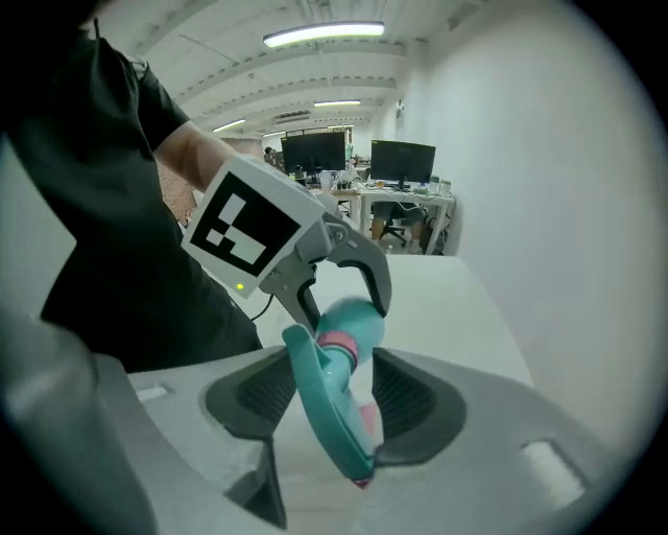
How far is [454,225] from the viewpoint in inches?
54.40

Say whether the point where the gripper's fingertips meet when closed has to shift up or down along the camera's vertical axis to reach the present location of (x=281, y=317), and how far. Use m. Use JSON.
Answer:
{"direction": "down", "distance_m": 0.068}

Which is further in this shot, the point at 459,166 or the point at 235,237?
the point at 459,166

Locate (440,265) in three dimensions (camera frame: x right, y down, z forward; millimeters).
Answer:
(362, -5, 482)

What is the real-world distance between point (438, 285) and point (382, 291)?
36.1 centimetres

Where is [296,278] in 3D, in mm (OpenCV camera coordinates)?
(-38, 11, 152)

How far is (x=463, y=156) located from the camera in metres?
1.042

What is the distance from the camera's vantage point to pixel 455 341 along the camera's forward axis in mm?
284

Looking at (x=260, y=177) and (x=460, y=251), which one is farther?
(x=460, y=251)

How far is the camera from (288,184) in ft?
0.327

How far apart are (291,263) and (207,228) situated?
0.253ft

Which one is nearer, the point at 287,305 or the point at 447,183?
the point at 287,305

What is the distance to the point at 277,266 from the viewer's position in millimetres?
143

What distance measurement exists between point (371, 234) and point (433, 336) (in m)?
1.670

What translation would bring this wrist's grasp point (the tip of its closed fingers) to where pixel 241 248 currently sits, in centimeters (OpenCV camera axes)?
(-6.5, -6.8, 0.3)

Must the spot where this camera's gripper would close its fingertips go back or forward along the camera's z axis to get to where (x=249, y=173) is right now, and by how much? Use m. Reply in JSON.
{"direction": "back", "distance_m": 0.019}

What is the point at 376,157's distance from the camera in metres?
1.222

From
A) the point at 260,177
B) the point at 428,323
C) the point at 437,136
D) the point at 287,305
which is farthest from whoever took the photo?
the point at 437,136

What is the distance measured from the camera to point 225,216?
9.6 centimetres

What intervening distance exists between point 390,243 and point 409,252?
0.263m

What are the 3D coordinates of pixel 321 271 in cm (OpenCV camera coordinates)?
(-4.2, 1.2, 47.9)

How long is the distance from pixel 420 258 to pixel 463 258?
119.8 cm

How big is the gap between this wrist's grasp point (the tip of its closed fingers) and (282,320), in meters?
0.284

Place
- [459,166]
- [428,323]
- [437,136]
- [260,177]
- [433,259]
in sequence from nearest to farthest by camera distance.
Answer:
[260,177]
[428,323]
[433,259]
[459,166]
[437,136]

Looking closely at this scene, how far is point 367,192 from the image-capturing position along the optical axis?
4.179ft

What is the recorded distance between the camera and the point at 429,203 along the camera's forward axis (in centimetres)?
125.7

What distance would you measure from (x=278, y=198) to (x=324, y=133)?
1.578 m
